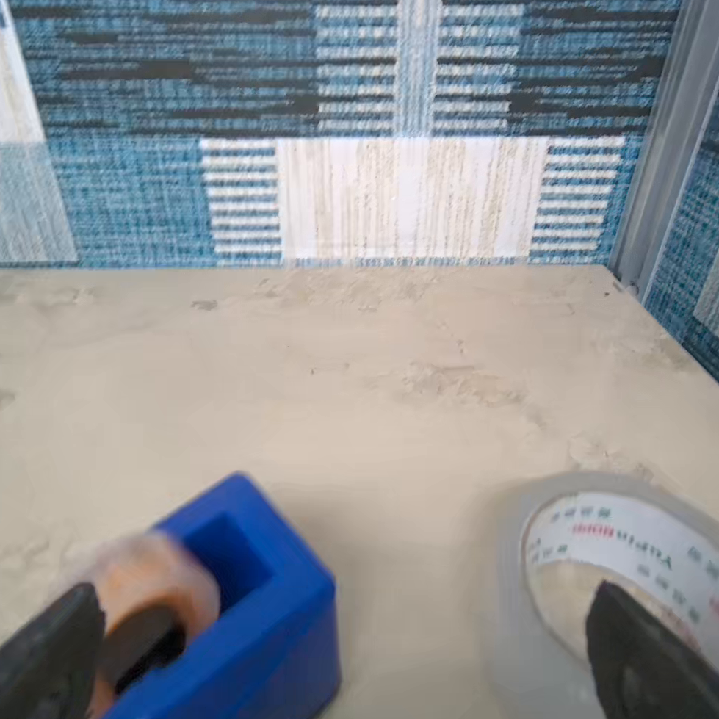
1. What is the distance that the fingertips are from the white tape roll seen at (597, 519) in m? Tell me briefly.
Estimated at 0.16 m.
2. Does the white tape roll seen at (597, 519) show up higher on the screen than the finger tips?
Yes.
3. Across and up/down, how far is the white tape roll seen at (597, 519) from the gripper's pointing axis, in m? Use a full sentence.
It's 0.11 m right and 0.07 m down in the gripper's frame.
